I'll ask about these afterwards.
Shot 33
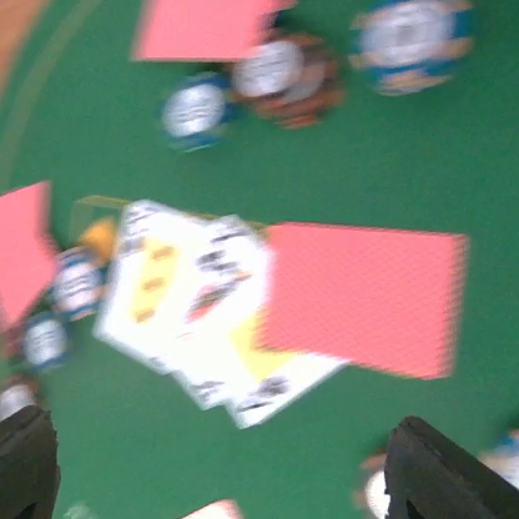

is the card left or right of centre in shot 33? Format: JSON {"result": "left"}
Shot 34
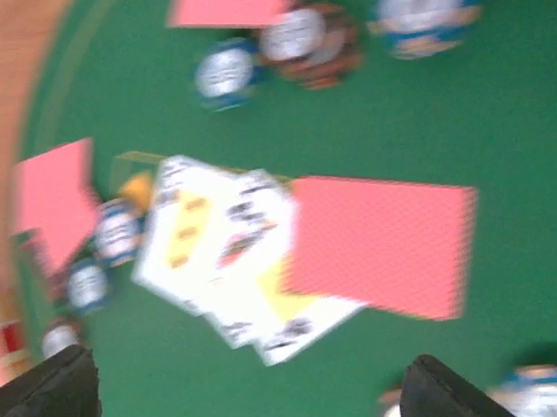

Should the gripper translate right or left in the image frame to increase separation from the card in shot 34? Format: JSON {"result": "right"}
